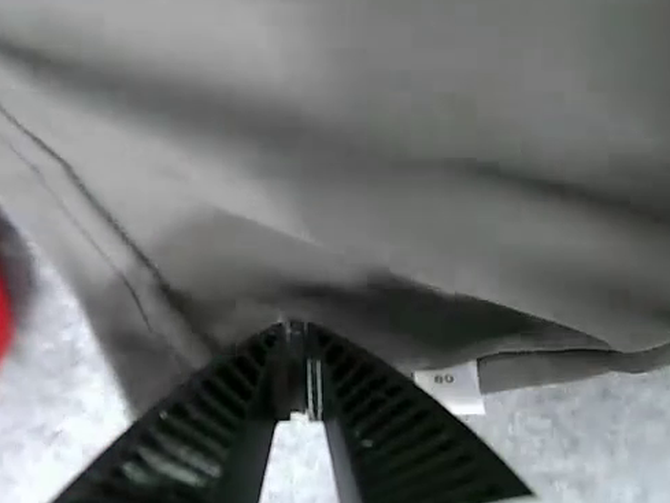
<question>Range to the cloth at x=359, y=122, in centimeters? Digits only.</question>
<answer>13.4</answer>
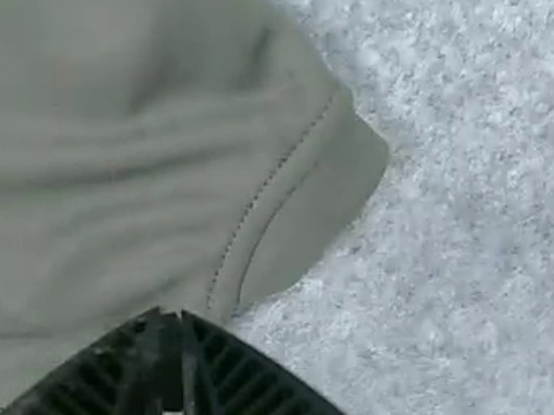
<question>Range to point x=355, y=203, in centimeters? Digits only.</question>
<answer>20.9</answer>
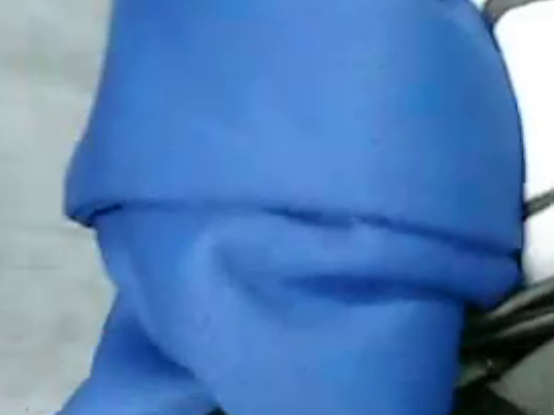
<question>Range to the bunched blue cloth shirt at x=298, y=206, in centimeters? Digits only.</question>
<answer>10.2</answer>
